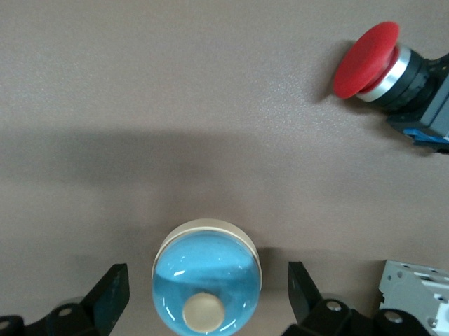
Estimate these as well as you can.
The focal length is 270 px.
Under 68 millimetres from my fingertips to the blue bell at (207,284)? yes
